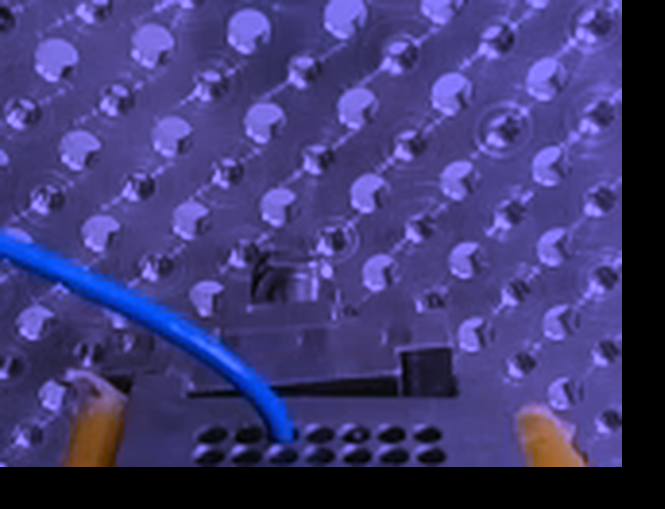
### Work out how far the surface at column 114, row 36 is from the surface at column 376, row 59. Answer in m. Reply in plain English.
Best guess: 0.054 m.

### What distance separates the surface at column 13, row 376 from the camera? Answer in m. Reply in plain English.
Somewhere near 0.273 m.

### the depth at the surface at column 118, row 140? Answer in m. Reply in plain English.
Close to 0.249 m.

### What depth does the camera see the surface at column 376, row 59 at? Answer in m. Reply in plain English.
I'd estimate 0.243 m.

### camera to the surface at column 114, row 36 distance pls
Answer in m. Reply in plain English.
It's roughly 0.239 m from the lens.

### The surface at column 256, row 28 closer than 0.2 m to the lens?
No

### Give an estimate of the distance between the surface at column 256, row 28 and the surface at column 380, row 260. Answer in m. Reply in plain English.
It's about 0.060 m.

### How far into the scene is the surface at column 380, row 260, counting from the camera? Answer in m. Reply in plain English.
It's roughly 0.264 m from the lens.

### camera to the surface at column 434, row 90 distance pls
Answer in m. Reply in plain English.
0.246 m or so.

